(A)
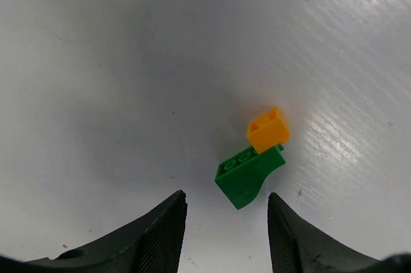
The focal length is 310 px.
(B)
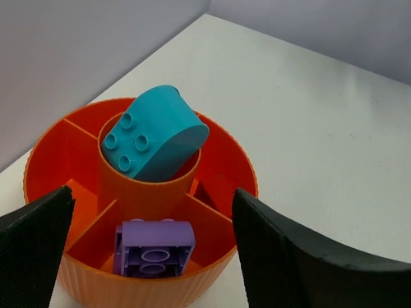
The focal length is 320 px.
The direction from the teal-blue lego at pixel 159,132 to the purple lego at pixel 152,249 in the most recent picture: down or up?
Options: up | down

down

